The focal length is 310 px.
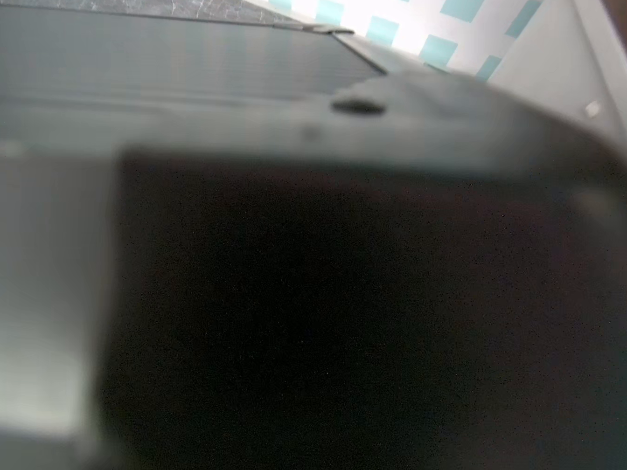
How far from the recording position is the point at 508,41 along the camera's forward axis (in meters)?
0.317

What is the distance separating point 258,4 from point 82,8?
0.187 meters

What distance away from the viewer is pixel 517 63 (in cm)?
20.5

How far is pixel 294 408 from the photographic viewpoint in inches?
1.45

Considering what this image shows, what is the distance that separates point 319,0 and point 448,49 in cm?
14.3

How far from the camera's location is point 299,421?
0.121 feet

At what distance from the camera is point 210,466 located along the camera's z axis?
36mm

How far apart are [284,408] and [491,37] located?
377 millimetres

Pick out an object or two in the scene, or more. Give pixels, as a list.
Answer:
- lid (70, 59)

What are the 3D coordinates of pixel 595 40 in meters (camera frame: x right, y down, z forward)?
(0.114, -0.075, 0.143)

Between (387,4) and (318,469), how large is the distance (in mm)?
379

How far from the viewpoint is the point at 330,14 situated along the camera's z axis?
1.122 feet

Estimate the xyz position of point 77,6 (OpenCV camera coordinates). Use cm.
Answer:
(-25.0, -22.7, 28.9)

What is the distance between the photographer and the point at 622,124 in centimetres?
13.2

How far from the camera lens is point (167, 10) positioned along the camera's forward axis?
0.303 m
